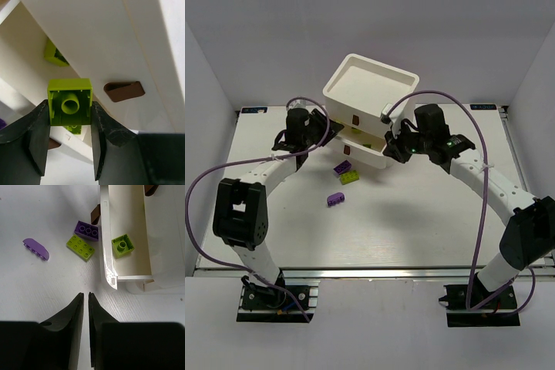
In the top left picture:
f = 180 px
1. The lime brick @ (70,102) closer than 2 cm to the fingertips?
yes
